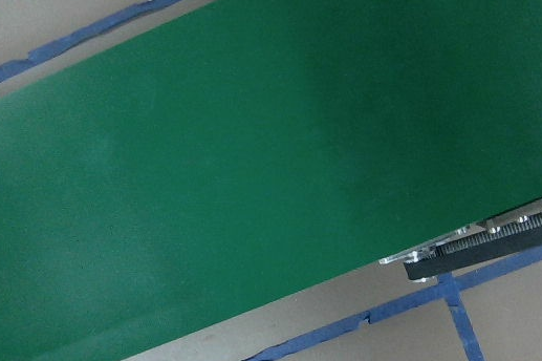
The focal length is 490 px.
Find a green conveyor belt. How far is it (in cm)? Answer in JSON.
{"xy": [315, 124], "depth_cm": 24.2}
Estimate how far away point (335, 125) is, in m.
0.242
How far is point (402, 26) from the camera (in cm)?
23.6
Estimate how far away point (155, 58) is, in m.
0.242
